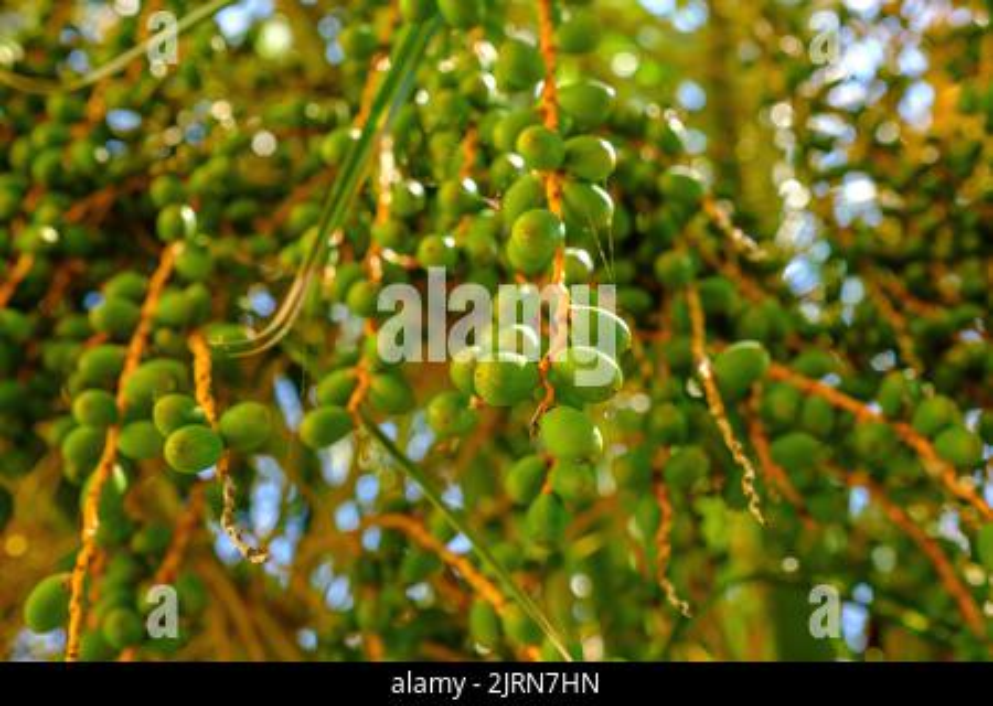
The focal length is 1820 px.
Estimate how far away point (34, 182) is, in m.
0.79
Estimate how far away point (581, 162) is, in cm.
59.8
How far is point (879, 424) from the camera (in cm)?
70.1
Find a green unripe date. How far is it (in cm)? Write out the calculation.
Position in the image: (504, 378)
Edges: (473, 380), (537, 378)
Span in the image = sqrt((537 - 473)^2 + (380 - 378)^2) = 64 px
True span ≈ 1.9 cm
Depth = focal length * true span / span in the image = 1820 * 1.9 / 64 = 54.0 cm
